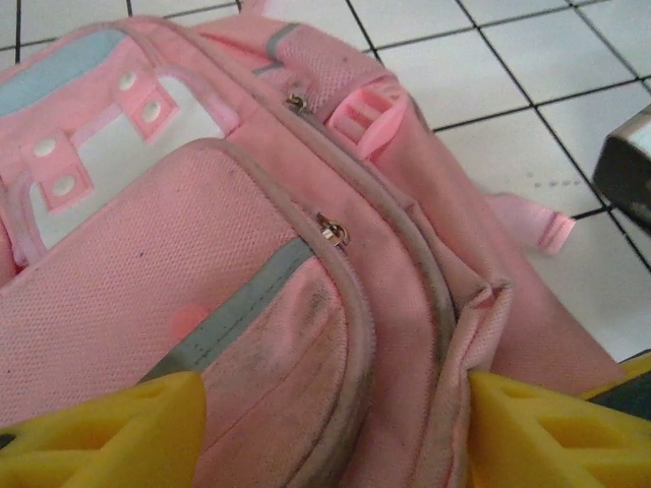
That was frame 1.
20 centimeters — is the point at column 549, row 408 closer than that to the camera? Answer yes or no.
Yes
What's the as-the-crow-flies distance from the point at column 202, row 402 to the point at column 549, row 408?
Close to 7.2 centimeters.
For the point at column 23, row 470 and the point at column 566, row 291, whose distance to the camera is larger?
The point at column 566, row 291 is further away.
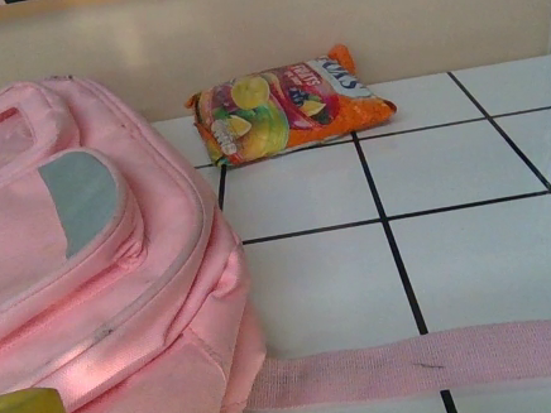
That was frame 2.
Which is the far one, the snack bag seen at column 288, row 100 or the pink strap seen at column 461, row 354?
The snack bag is more distant.
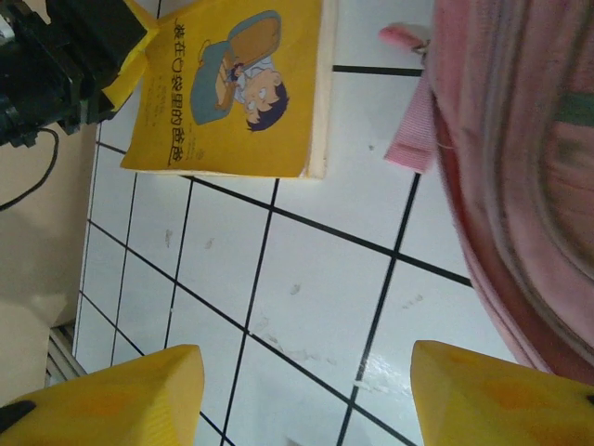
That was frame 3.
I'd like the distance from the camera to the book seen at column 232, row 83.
27.2 centimeters, roughly.
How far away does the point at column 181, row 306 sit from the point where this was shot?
Roughly 34.2 centimeters.
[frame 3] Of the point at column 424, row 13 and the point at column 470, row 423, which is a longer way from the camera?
Farther: the point at column 424, row 13
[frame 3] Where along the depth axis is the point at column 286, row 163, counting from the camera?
Estimated at 23.7 centimeters.
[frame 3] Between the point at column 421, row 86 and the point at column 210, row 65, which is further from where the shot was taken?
My answer is the point at column 210, row 65.
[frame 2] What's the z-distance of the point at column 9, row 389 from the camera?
16.8 centimeters.
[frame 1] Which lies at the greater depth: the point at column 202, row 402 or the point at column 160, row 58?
I'd go with the point at column 160, row 58.
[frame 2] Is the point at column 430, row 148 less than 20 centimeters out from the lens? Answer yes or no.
No
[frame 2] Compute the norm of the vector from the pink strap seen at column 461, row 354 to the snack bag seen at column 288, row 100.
That's roughly 23.2 centimeters.
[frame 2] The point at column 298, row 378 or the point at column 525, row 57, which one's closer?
It looks like the point at column 298, row 378 is nearer.
